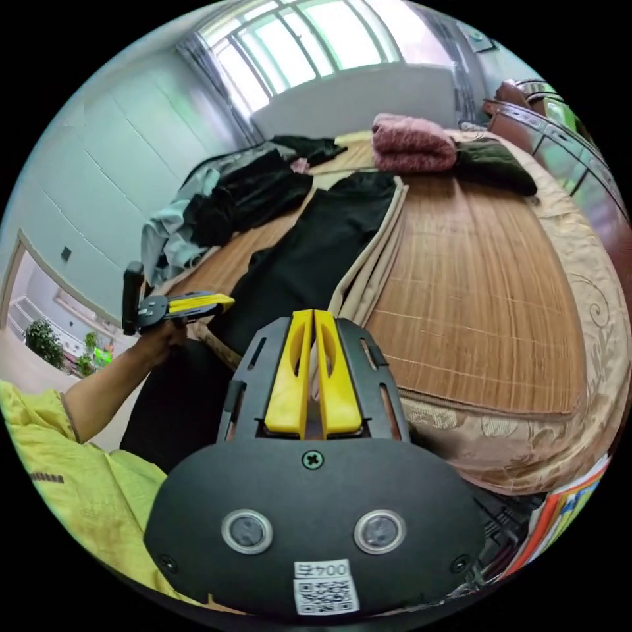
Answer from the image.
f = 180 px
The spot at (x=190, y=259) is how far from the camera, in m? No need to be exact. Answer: about 0.50 metres
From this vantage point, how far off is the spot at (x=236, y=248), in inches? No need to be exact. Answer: about 20 inches
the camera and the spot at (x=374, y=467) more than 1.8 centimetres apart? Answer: yes
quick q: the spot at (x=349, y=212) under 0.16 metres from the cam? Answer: no
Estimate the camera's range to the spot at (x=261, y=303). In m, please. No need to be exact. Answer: about 0.32 metres
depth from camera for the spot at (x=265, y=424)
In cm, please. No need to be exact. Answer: about 6 centimetres
